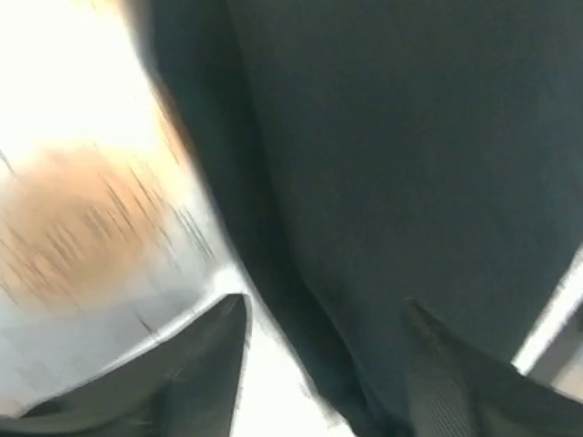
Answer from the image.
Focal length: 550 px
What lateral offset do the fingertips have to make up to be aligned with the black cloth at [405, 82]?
Maybe 25 millimeters to the right.
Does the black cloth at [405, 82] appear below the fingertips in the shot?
No.
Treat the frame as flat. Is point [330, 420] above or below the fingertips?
Point [330, 420] appears below the fingertips in the frame.
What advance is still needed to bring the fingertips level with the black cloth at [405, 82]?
The black cloth at [405, 82]: 56 millimeters.
